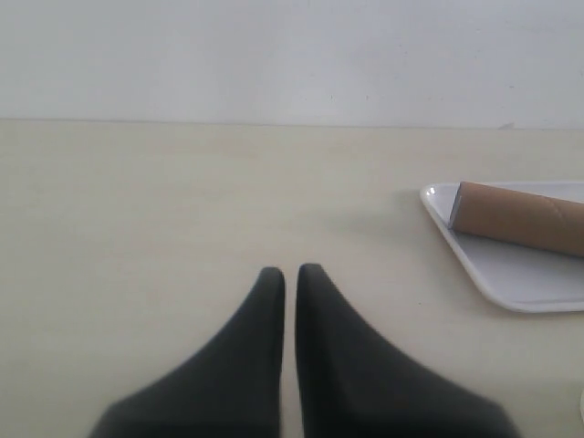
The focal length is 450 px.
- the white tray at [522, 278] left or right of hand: right
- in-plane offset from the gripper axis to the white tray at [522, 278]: 20.1 centimetres right; 13.2 centimetres down
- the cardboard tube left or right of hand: right
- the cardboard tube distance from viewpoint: 40.8 centimetres
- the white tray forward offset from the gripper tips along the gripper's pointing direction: 24.5 centimetres
